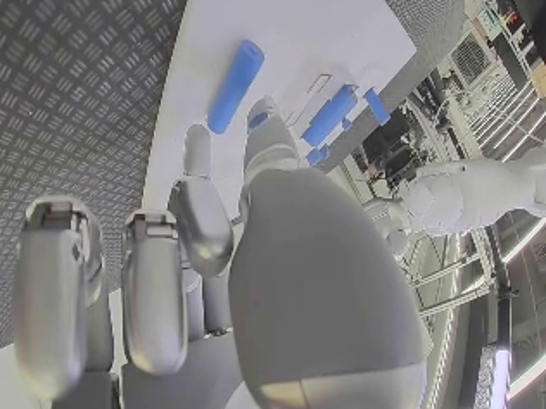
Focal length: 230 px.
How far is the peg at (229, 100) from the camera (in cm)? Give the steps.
Real size ≈ 5.5 cm
Opposite edges: (215, 133), (255, 43)
Size in the image = sqrt((255 - 215)^2 + (133 - 43)^2) = 98 px
Distance = focal length * real size / size in the image = 230 * 5.5 / 98 = 12.9 cm
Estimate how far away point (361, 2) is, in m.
0.148
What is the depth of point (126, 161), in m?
0.156
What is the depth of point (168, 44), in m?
0.104
